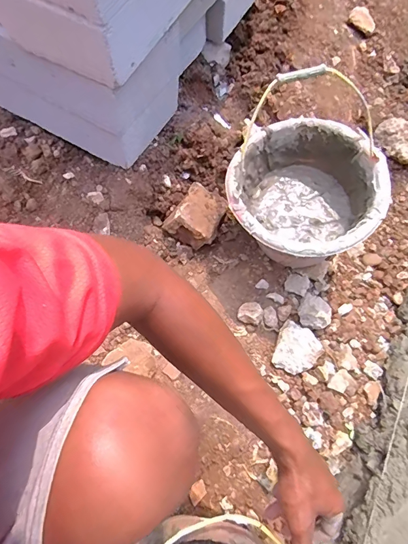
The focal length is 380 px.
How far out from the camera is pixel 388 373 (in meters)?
0.730

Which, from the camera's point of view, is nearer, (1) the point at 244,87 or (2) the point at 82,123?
(2) the point at 82,123

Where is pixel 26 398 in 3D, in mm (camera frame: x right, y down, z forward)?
(-135, 96, 285)

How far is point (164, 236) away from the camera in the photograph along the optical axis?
80.4 cm

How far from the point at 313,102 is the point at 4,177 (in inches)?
28.93

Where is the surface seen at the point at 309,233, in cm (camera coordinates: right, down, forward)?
(20.8, -7.7, 74.0)

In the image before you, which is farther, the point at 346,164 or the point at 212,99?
the point at 212,99

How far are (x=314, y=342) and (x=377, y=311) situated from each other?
0.179 meters

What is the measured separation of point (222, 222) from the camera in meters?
0.849

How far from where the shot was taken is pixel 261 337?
29.76 inches

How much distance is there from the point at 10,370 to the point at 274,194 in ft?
2.178

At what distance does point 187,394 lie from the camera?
0.707 metres

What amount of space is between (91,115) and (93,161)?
14.8cm

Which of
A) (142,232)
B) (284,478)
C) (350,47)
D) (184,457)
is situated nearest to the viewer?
(184,457)

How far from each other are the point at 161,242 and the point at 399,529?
641 millimetres

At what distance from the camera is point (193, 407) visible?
698 mm

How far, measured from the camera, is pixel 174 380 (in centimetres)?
71.7

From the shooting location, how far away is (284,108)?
36.92 inches

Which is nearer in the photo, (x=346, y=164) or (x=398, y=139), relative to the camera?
(x=346, y=164)

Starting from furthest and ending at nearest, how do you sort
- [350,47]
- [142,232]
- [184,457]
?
[350,47]
[142,232]
[184,457]

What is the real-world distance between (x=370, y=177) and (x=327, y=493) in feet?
1.694

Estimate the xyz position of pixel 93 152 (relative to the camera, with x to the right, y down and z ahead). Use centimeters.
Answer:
(-21.5, -23.4, 73.3)

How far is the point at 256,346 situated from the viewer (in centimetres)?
74.6
